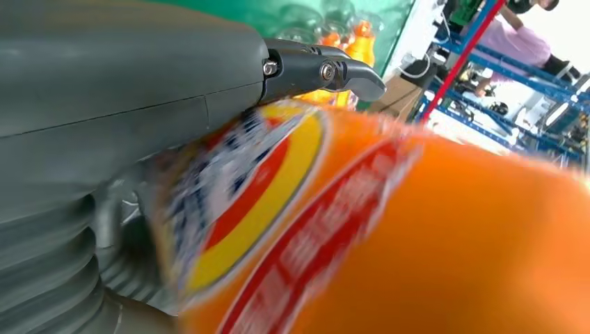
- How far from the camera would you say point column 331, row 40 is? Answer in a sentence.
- It's about 16.8 inches away.
